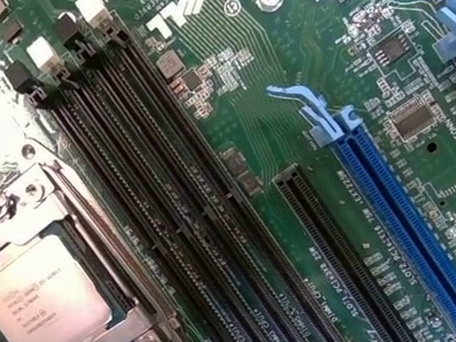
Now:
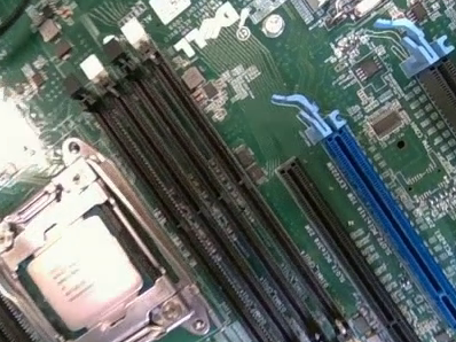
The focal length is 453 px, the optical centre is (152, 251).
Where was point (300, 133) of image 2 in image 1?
[304, 134]
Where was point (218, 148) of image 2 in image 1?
[200, 152]
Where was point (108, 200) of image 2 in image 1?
[69, 215]
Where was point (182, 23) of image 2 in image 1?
out of view
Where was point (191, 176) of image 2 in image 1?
[169, 186]
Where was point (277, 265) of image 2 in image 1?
[274, 295]
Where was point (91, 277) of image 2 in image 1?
[51, 306]
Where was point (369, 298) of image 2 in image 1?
[387, 337]
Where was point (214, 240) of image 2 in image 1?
[197, 264]
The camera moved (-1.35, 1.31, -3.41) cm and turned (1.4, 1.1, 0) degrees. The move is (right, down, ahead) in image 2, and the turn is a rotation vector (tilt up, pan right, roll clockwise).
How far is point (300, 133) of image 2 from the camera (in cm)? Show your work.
Match in image 1: (304, 134)
Lens distortion: small
Without the rotation = (304, 134) rotated by (-1.4, -1.1, 0) degrees = (294, 146)
Parallax in y = 146 - 133 = 13 px
Pixels from centre = 146 - 251 = -105 px
Depth = (focal length * move down - pixels from centre * move ahead) / parallax = (453 * 1.31 - (-105) * (-3.41)) / 13 = (593.43 - 358.05) / 13 = 235.38 / 13 = 18.1 cm
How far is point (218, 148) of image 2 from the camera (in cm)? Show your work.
Match in image 1: (200, 152)
Lens distortion: small
Without the rotation = (200, 152) rotated by (-1.4, -1.1, 0) degrees = (191, 164)
Parallax in x = 191 - 218 = -27 px
Pixels from centre = 191 - 152 = 39 px
Depth = (focal length * move right - pixels from centre * move ahead) / parallax = (453 * (-1.35) - 39 * (-3.41)) / (-27) = (-611.55 - (-132.99)) / (-27) = -478.56 / (-27) = 17.7 cm
